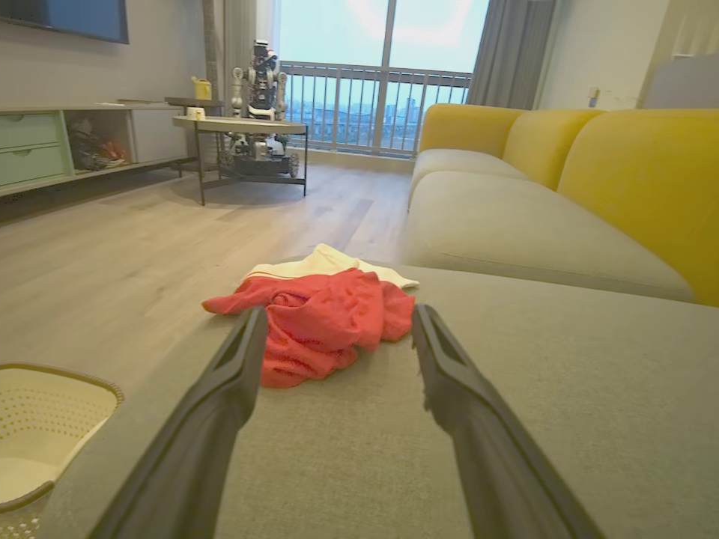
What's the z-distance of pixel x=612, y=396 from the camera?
31.8 cm.
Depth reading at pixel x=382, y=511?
22.3 cm.
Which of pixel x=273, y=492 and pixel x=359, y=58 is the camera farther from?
Pixel x=359, y=58.
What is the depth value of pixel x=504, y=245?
78.0 cm.
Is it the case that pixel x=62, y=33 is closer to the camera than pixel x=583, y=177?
No.
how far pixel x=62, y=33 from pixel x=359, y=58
263.8 cm.
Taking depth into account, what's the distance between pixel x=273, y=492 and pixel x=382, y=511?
7.1 cm.
